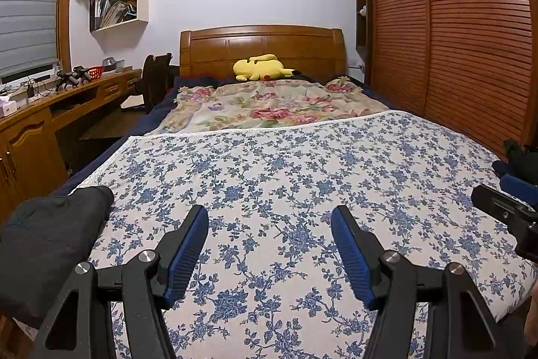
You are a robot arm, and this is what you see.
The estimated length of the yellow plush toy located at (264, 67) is 38 cm.
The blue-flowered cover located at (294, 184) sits 55 cm from the camera.
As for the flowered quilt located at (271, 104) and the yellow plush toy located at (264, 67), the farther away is the yellow plush toy.
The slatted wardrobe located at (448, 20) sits 75 cm from the camera.
